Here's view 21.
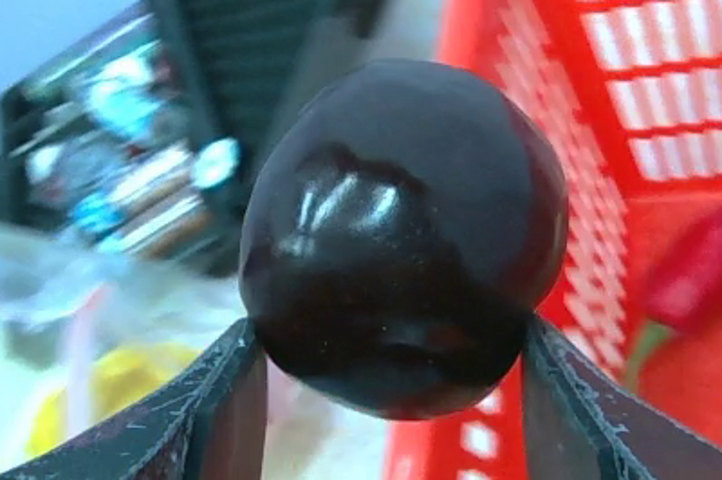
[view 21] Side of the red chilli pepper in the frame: right.
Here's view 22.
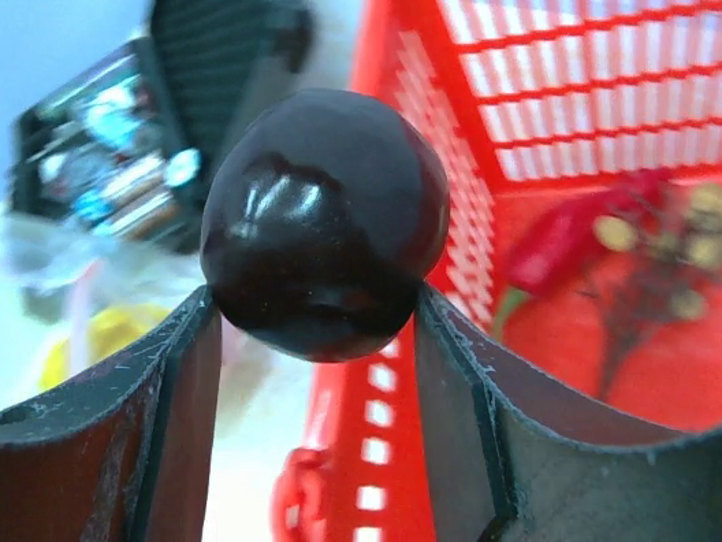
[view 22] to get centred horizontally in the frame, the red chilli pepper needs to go left.
